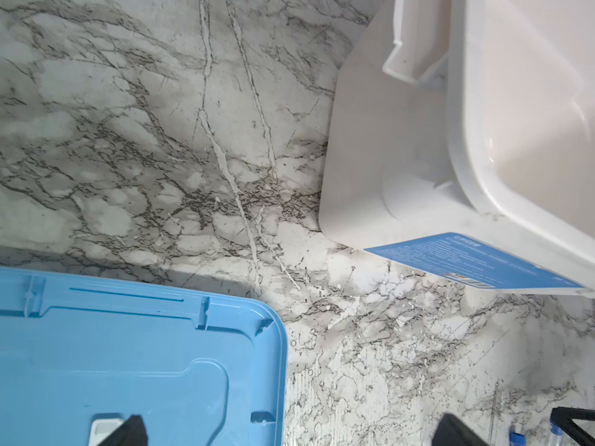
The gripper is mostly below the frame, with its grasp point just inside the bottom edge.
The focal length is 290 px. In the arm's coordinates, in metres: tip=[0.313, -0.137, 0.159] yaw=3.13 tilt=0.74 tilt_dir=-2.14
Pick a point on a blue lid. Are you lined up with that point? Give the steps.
Blue lid: at (2, 359)
Going straight down, the gripper lands at: (202, 363)
Offset right in the picture ≈ -0.117 m
Offset up in the picture ≈ 0.012 m
Picture right, in the arm's axes = (cos(yaw), sin(yaw)) = (cos(3.13), sin(3.13)) = (-1.000, 0.012)
Picture up, in the arm's axes = (-sin(yaw), cos(yaw)) = (-0.012, -1.000)
Move = offset right · picture right + offset up · picture up = -0.117 · (-1.000, 0.012) + 0.012 · (-0.012, -1.000) = (0.117, -0.013) m
Goal = tip + move = (0.313, -0.137) + (0.117, -0.013) = (0.430, -0.150) m
Distance to move = √(0.117² + (-0.013)²) = 0.118 m
Lined up (within 0.02 m)? 0.118 ≥ 0.02, so no
